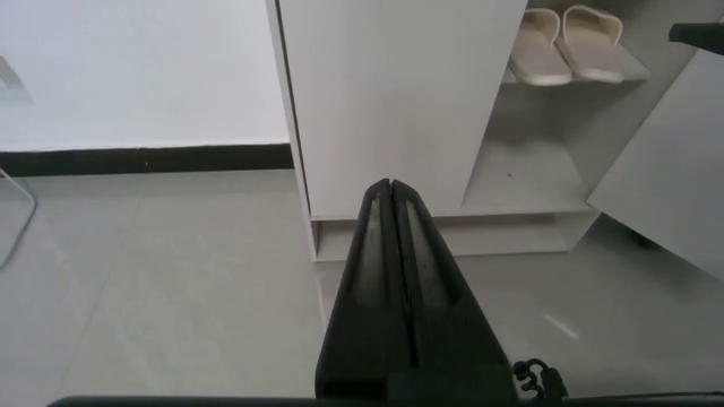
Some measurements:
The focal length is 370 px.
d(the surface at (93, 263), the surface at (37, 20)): 46 cm
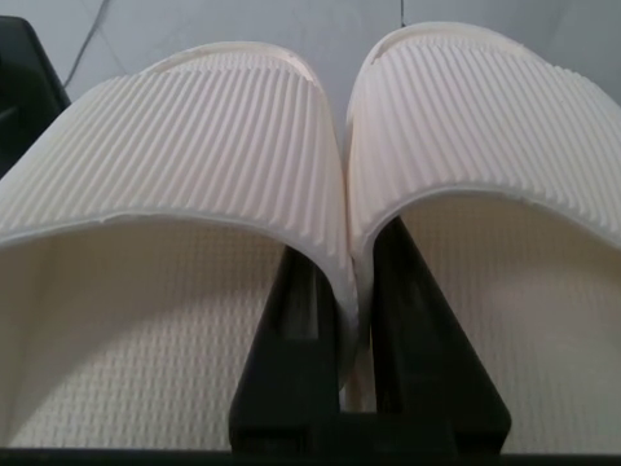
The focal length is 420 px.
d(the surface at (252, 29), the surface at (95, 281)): 85 cm
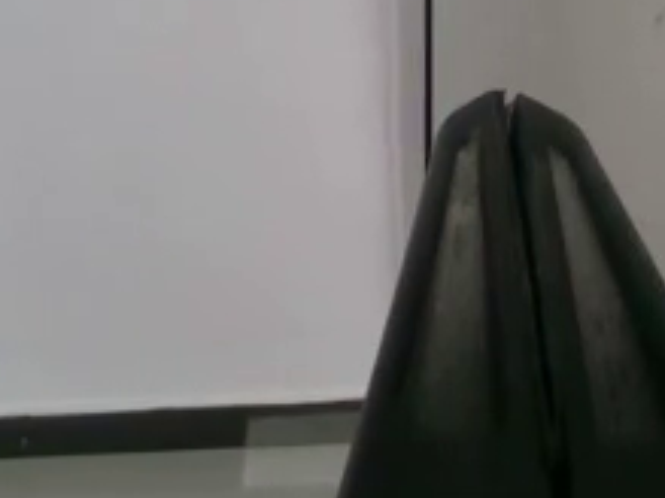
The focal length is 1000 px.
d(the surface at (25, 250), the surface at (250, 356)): 25 cm
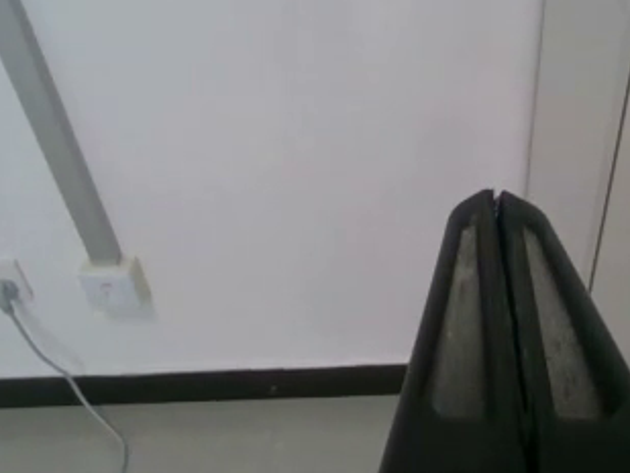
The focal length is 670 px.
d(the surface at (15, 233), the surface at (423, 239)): 56 cm
